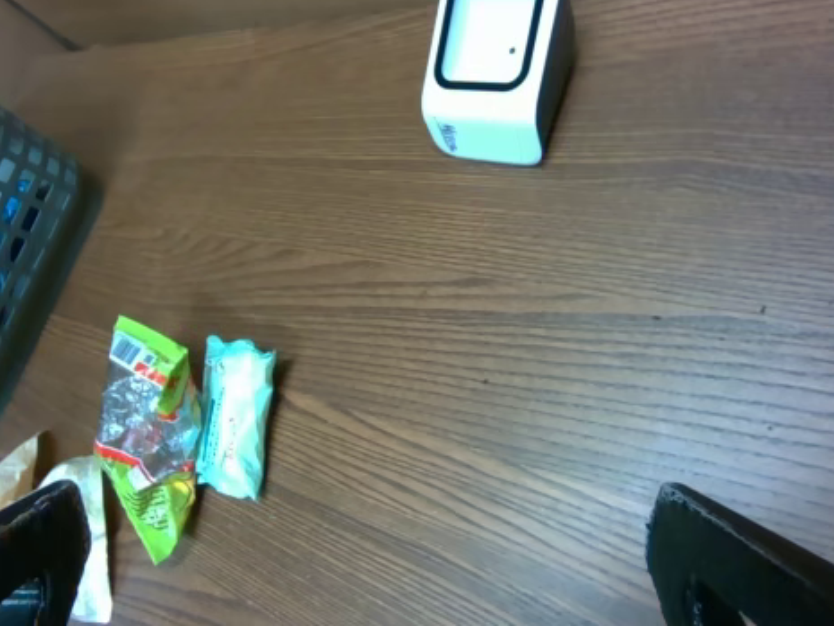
[request] The green packet @ column 151, row 409 right of the gripper? Write 1 for yes and 0 for no.
[reply] 0
